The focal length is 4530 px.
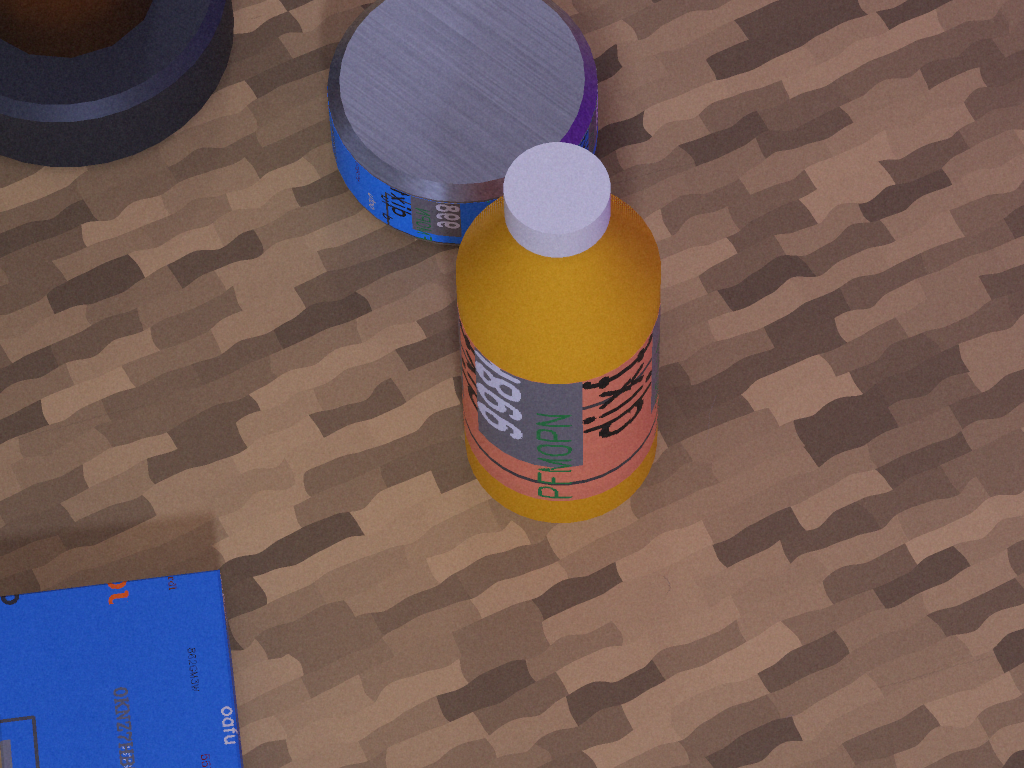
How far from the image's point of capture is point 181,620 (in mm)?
1337

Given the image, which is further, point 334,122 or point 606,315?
point 334,122

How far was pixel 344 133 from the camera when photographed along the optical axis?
1.413 meters

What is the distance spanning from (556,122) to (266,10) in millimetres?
120

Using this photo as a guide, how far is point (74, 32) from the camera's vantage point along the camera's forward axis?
4.638 ft

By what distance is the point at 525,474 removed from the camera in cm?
135.9

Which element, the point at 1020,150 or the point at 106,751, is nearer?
the point at 106,751

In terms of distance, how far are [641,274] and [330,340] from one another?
15.3cm

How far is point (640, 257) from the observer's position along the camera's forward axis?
4.248 ft

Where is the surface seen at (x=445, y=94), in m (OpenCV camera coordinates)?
(-0.021, -0.091, 1.416)

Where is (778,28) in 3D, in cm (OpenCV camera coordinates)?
(8.6, -11.5, 146.7)

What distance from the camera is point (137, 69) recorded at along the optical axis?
142.2cm

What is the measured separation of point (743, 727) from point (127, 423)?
0.215 m

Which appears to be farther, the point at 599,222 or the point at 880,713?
the point at 880,713

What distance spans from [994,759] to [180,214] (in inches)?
12.32

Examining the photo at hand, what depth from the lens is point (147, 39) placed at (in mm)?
1428

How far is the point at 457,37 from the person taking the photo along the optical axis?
4.679 feet
